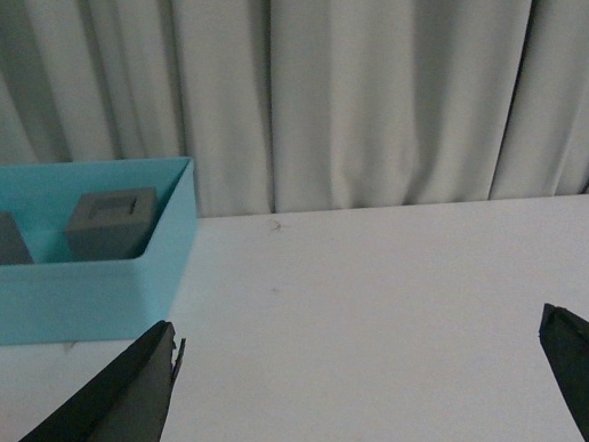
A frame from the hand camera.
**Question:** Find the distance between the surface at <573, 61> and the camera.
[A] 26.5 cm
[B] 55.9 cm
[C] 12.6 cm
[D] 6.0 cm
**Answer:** [B]

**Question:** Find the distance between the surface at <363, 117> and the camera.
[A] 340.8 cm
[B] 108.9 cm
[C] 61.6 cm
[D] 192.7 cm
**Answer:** [C]

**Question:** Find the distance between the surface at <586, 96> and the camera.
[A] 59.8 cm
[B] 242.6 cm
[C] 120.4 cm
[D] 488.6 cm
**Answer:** [A]

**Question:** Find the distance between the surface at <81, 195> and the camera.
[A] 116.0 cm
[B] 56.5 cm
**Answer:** [B]

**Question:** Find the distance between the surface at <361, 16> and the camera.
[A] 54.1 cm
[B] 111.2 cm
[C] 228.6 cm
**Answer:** [A]

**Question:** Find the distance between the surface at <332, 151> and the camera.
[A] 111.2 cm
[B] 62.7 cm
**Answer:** [B]

